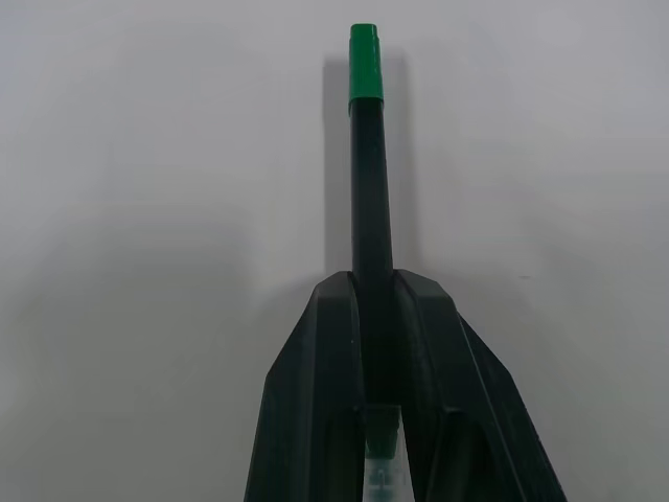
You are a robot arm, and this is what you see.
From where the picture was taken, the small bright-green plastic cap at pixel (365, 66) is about 4.3 inches away.
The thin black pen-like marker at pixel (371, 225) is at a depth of 3.7 inches.
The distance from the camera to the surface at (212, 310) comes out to 4.2 inches.
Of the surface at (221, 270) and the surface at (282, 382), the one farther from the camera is the surface at (221, 270).
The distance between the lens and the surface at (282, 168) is 4.8 inches.
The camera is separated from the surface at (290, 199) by 4.7 inches.
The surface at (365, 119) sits 4.1 inches from the camera.
